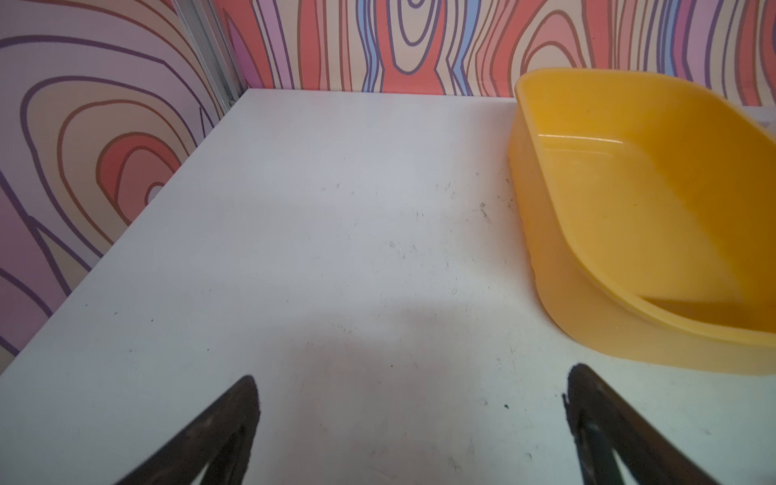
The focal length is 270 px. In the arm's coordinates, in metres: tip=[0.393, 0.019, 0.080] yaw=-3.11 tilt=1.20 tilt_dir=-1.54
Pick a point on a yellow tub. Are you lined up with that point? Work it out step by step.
Yellow tub: at (645, 165)
Where the gripper would land, going straight down: (388, 432)
Error right in the picture ≈ 0.250 m
Error up in the picture ≈ 0.198 m
Picture right, in the arm's axes = (cos(yaw), sin(yaw)) = (cos(-3.11), sin(-3.11)) = (-1.000, -0.032)
Picture up, in the arm's axes = (-sin(yaw), cos(yaw)) = (0.032, -1.000)
Move = error right · picture right + error up · picture up = 0.250 · (-1.000, -0.032) + 0.198 · (0.032, -1.000) = (-0.244, -0.206) m
New position = tip + move = (0.393, 0.019) + (-0.244, -0.206) = (0.149, -0.187) m
Length of the move = √((-0.244)² + (-0.206)²) = 0.319 m
Lined up (within 0.02 m)? 0.319 ≥ 0.02, so no
